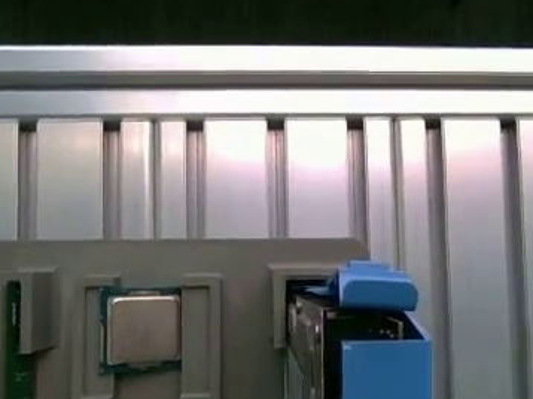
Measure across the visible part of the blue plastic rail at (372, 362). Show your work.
Actual size ≈ 2.1 cm
Edge pixels: (341, 367), (431, 353)
Apparent size = √((431 − 341)² + (367 − 353)²) = 91 px
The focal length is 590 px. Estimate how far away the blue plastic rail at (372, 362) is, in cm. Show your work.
Depth = focal length × actual size ÷ apparent size = 590 × 2.1 ÷ 91 = 13.6 cm
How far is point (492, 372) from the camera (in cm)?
29.4
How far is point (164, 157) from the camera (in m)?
0.285
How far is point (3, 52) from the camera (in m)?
0.279
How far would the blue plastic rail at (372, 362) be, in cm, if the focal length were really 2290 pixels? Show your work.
Depth = focal length × actual size ÷ apparent size = 2290 × 2.1 ÷ 91 = 52.8 cm
